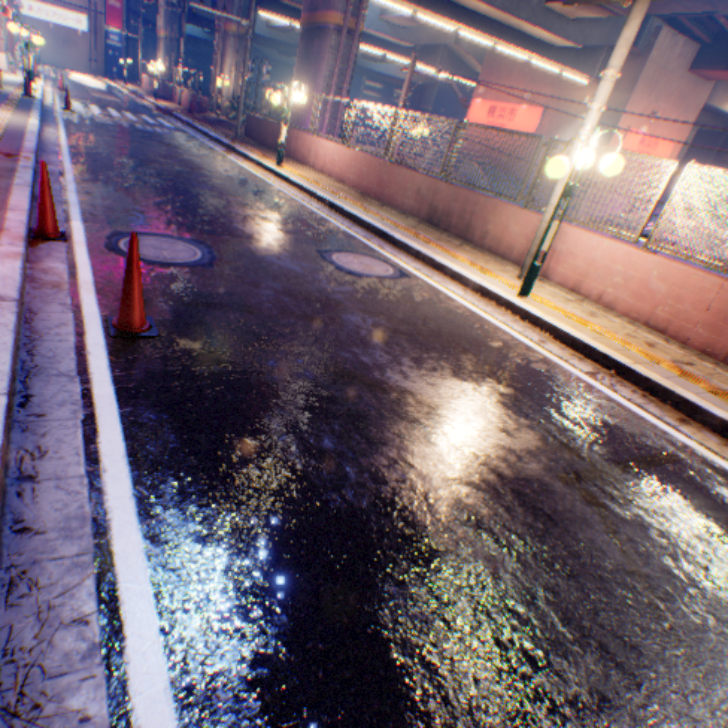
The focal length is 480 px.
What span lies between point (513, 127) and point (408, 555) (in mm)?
35741

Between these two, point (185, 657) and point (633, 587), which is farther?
point (633, 587)

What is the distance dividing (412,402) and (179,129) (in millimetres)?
22436

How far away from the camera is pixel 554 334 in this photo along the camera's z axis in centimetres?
681

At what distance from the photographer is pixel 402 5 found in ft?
69.0

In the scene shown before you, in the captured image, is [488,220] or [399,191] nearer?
[488,220]

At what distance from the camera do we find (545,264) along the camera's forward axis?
9.22 m

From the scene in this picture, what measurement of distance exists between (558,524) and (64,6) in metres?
67.2

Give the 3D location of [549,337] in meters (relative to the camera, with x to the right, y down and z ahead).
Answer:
(2.53, -0.34, 6.86)

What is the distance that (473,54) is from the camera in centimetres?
3701

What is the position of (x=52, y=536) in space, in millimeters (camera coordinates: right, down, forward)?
(-1486, 823, 2121)

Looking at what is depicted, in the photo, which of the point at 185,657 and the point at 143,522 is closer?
the point at 185,657

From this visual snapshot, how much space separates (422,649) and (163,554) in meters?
1.31

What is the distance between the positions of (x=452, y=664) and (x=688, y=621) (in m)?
1.57

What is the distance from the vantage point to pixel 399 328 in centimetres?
580

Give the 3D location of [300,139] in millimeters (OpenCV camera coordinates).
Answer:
(-2365, -8100, 17513)

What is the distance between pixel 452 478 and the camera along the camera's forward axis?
342 cm

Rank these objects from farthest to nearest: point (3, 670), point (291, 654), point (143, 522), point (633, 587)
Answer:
1. point (633, 587)
2. point (143, 522)
3. point (291, 654)
4. point (3, 670)

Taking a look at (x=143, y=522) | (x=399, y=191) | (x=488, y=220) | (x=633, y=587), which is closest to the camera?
(x=143, y=522)

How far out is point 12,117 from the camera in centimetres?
1190

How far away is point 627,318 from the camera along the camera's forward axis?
8.01 meters

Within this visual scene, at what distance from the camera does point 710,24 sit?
2566cm

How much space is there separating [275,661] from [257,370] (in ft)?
8.17
